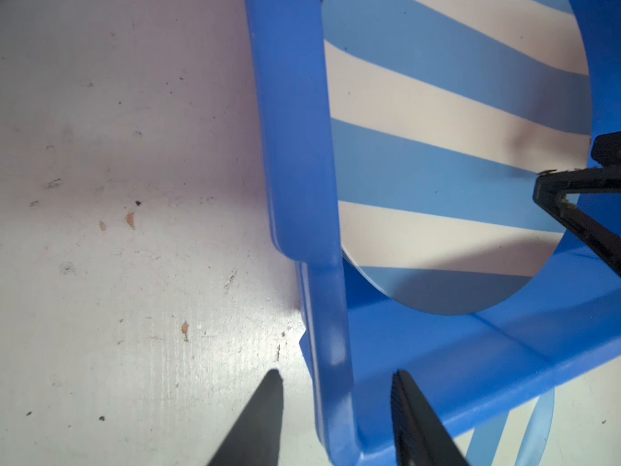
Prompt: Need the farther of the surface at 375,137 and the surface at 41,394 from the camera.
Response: surface at 41,394

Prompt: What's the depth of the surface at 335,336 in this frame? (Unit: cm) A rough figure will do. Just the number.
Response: 10

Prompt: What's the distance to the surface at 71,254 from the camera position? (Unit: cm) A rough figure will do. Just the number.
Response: 16

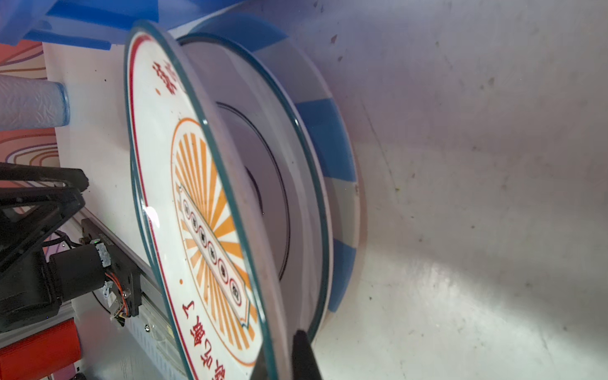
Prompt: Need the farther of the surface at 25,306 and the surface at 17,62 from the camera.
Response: surface at 17,62

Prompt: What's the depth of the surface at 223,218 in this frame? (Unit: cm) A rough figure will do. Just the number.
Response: 14

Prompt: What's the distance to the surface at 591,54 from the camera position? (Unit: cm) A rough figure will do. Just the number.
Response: 9

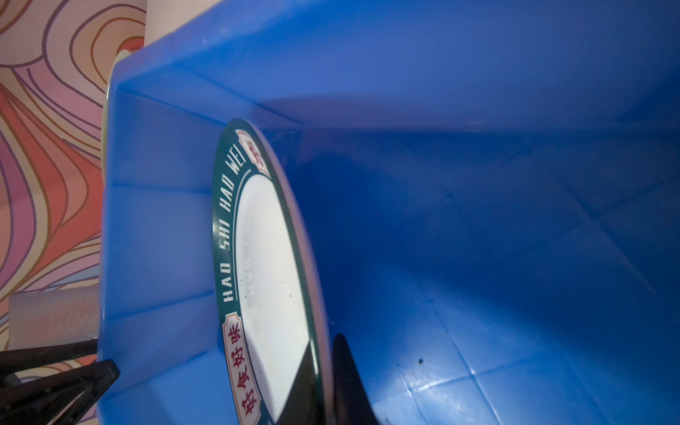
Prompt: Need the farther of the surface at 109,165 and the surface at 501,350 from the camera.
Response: surface at 109,165

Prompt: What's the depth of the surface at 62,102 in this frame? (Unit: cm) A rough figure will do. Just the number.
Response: 40

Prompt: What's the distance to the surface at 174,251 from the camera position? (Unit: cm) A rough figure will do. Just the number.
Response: 20

